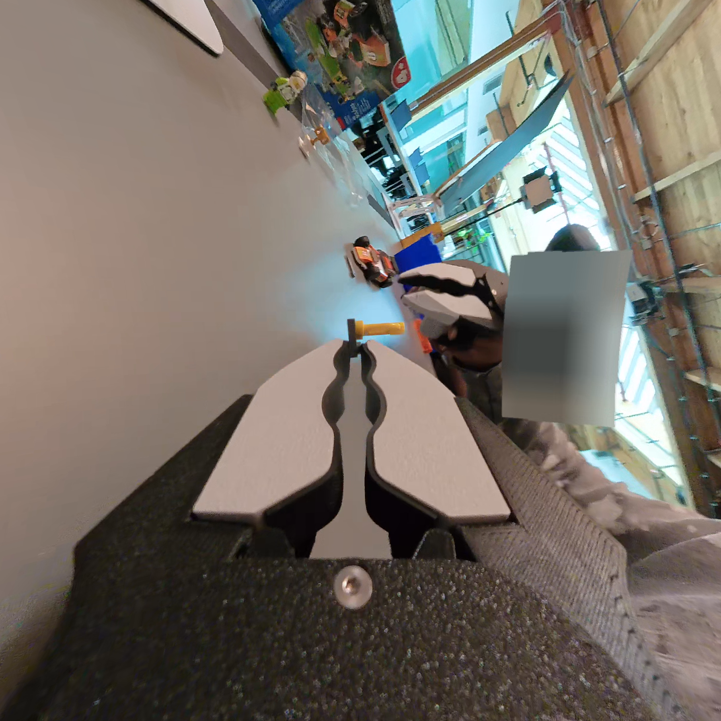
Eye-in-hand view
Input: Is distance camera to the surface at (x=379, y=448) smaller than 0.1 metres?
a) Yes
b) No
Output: a
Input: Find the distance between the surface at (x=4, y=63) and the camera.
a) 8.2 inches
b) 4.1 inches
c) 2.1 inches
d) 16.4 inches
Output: b
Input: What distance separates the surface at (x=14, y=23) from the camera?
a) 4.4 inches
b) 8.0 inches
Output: a
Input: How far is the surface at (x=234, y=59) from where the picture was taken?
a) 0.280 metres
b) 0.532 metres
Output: a
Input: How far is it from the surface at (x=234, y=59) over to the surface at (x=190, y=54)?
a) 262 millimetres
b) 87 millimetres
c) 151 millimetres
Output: b
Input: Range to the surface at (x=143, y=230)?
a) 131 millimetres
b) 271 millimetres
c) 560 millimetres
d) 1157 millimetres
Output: a
